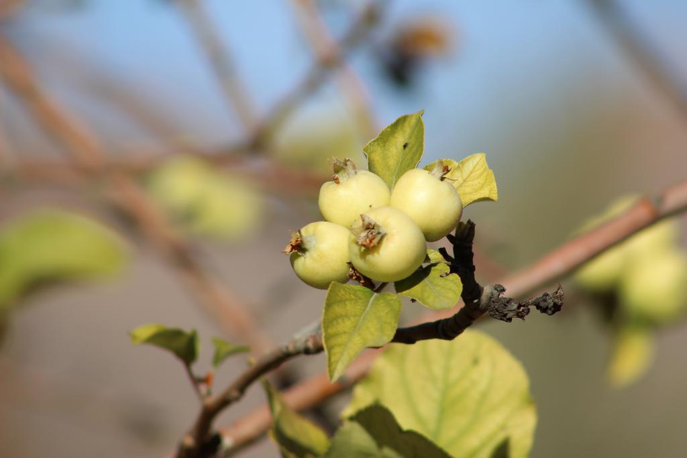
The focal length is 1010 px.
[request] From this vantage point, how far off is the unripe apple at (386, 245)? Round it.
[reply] Around 0.28 metres
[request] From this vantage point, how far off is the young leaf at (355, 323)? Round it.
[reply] Around 0.28 metres
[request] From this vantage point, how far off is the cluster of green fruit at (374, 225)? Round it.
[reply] Around 0.28 metres
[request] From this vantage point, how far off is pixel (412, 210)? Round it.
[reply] Around 0.29 metres
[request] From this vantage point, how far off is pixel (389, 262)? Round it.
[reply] Around 0.28 metres
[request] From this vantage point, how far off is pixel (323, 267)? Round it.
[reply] Around 0.29 metres
